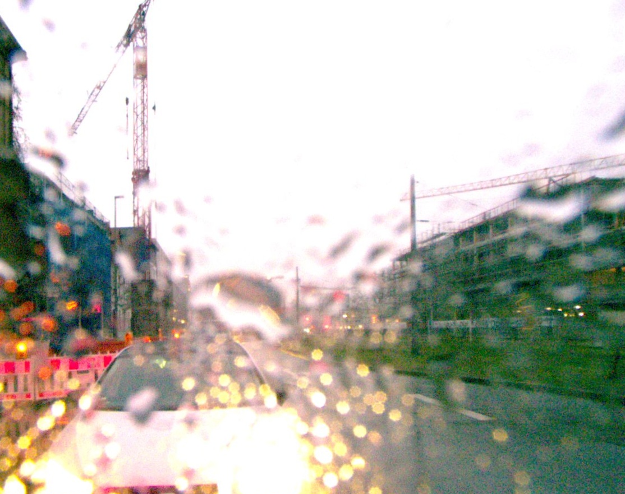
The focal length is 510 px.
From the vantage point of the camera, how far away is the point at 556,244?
2983 inches

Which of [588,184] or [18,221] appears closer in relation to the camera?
[18,221]

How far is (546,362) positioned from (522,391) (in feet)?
43.8

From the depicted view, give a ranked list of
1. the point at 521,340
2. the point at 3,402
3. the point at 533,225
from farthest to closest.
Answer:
the point at 533,225 > the point at 521,340 > the point at 3,402

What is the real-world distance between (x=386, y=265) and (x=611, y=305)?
5025cm

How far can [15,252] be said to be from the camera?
2202 centimetres

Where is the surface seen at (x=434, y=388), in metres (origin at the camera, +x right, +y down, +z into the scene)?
(2.85, 3.51, 12.92)

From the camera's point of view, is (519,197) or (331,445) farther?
(519,197)

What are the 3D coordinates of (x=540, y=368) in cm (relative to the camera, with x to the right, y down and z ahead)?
(817, 469, 2059)

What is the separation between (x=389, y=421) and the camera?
853 centimetres

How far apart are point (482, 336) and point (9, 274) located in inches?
1901

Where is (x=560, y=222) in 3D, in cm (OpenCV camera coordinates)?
(3214, -225, 7896)

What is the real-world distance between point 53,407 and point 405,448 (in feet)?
24.7

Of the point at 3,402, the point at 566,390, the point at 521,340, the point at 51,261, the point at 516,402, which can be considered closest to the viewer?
the point at 3,402

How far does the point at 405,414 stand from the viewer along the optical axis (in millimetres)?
9369

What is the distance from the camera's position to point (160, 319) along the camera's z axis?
34371 mm

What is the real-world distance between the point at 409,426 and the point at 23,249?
2184 cm

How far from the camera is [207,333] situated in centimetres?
1860

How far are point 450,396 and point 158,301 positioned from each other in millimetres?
26841

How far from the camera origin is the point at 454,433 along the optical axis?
7773mm

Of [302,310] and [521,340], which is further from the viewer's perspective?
[302,310]

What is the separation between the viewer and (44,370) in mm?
9923

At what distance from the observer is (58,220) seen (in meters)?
23.0
